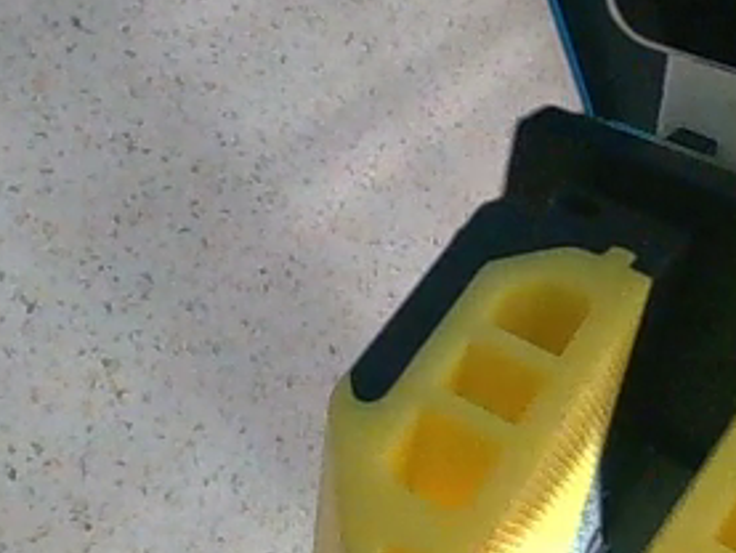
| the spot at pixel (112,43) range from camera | 31.5 centimeters |
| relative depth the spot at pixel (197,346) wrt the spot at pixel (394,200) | -11.5 centimeters |
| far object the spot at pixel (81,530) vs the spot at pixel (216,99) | the spot at pixel (216,99) |
